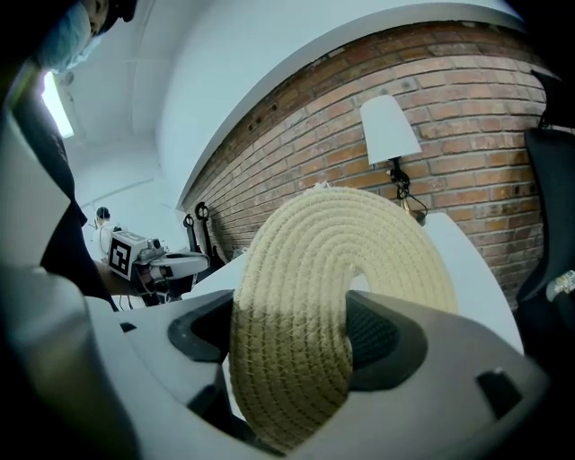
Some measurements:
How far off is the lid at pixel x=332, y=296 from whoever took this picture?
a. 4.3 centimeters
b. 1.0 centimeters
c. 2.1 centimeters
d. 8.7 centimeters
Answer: d. 8.7 centimeters
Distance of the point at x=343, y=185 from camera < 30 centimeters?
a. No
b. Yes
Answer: a. No
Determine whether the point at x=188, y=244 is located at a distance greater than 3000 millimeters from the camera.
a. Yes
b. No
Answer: b. No
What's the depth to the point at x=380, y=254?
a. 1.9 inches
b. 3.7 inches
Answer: b. 3.7 inches
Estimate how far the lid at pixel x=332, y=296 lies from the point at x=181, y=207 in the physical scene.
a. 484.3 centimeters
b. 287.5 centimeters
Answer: b. 287.5 centimeters
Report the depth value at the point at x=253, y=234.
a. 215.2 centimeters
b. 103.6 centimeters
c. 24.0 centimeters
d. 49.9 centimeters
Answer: b. 103.6 centimeters
